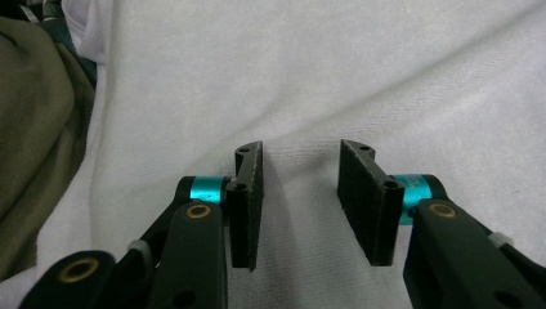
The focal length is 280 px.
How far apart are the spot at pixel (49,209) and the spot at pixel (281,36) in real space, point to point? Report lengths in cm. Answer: Approx. 18.9 cm.
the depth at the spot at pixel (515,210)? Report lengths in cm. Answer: Approx. 10.3 cm.
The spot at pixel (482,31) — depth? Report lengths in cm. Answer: Approx. 14.4 cm.
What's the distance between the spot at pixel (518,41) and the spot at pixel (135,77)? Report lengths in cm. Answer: Approx. 19.1 cm.
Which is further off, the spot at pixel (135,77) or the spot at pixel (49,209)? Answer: The spot at pixel (49,209).
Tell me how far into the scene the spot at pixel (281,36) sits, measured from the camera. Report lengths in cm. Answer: Approx. 15.1 cm.
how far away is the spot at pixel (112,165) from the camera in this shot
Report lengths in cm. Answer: Approx. 12.2 cm.
